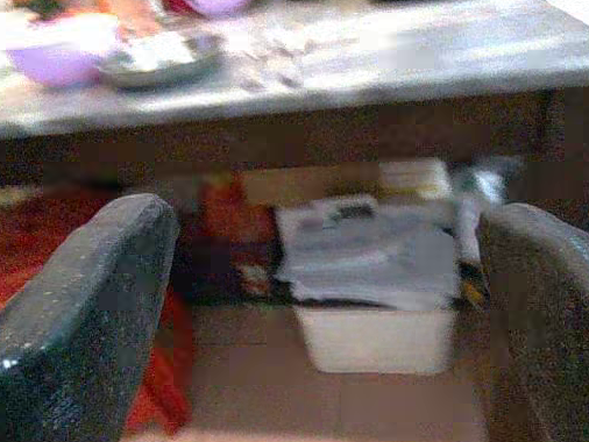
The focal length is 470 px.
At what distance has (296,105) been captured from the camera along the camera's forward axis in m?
0.440

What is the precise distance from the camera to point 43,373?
2.28 inches

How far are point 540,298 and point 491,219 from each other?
0.024m

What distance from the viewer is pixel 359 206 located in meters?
1.007

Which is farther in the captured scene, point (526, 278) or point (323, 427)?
point (323, 427)

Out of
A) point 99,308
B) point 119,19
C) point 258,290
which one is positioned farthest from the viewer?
point 258,290

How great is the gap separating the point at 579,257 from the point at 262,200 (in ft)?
3.369

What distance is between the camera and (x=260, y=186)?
1.070 m

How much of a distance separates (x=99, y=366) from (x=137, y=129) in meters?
0.459

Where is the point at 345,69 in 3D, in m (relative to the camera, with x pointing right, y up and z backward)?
(0.051, 0.155, -0.478)

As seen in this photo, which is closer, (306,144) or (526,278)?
(526,278)

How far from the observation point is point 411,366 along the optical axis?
98.6 cm

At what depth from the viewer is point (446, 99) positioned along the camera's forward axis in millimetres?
419

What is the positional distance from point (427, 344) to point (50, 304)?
0.943 metres

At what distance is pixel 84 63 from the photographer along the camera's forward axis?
0.563 meters

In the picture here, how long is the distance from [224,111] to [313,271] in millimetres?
524

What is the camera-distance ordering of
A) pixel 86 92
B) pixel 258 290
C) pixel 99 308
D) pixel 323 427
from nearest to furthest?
pixel 99 308, pixel 86 92, pixel 323 427, pixel 258 290

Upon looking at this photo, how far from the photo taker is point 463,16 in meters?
0.597

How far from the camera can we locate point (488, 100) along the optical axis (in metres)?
0.415

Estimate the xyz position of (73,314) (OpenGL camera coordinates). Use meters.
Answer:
(-0.029, -0.012, -0.062)

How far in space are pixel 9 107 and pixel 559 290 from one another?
644 mm

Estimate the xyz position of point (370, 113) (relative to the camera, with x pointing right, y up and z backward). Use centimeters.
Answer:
(7.1, 10.1, -44.0)

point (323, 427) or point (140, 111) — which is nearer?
point (140, 111)
